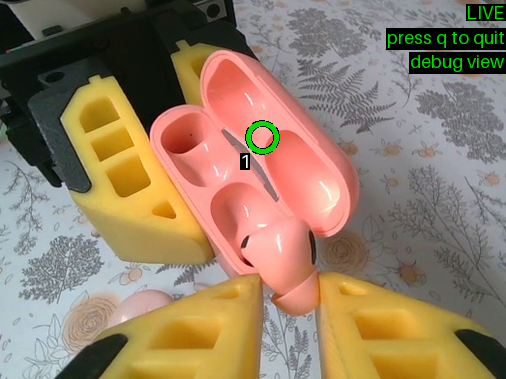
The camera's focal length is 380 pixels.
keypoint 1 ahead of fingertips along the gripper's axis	2.4cm
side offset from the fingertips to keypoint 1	Left by 0.7cm
